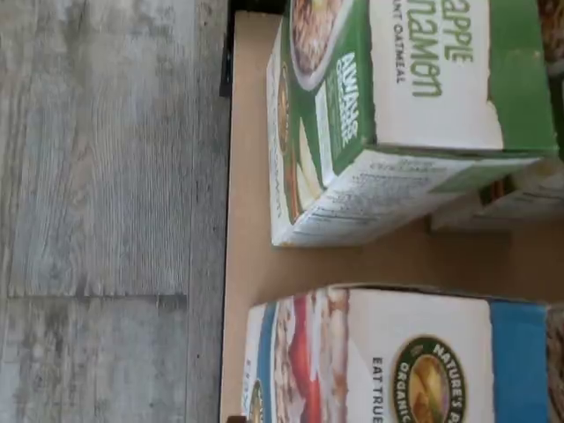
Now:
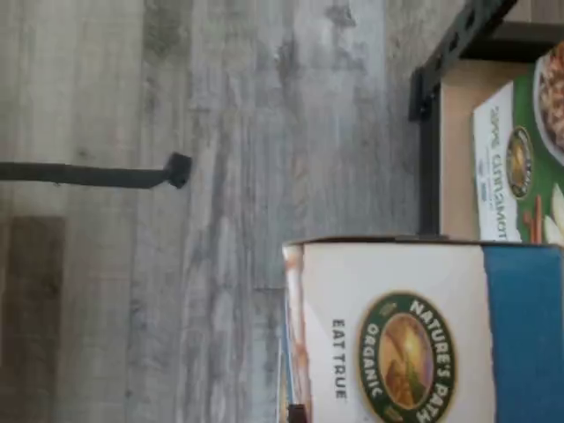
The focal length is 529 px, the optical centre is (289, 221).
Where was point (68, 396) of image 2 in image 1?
out of view
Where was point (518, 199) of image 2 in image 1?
[283, 154]
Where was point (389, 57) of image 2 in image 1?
[199, 25]
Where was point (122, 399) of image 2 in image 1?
out of view
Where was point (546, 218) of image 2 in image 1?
[297, 167]
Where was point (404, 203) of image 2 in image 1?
[211, 190]
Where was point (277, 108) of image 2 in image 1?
[58, 75]
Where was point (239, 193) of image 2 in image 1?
[0, 174]
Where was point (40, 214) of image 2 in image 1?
out of view
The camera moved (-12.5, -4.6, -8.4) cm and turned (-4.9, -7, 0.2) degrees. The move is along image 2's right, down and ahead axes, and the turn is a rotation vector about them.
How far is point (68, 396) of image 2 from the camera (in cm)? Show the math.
In image 1: out of view, so can't triangulate
Depth by eye ≈ 49.8 cm
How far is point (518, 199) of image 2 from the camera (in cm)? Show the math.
In image 1: (283, 154)
Lens distortion: small
Corrected for the turn = (283, 154) rotated by (4.9, 7, -0.2) degrees = (348, 107)
Parallax in x = 348 - 518 = -170 px
Pixels from centre = 348 - 289 = 59 px
Depth = (focal length · move right - pixels from centre · move ahead) / parallax = (529 · (-12.5) - 59 · (-8.4)) / (-170) = (-6612.5 - (-495.6)) / (-170) = -6116.9 / (-170) = 36.0 cm
